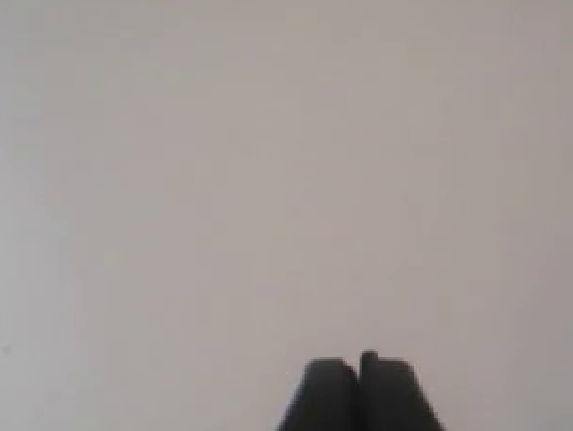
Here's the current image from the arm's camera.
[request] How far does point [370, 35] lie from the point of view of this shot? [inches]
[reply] It's about 15.1 in away.
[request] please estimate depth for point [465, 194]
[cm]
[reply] About 31.2 cm from the camera.
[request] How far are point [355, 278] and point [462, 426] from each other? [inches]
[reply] 2.3 in or so.
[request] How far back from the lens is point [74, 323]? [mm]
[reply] 284 mm from the camera.
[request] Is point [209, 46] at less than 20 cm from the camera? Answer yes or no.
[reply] No
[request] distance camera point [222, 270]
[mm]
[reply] 295 mm from the camera.
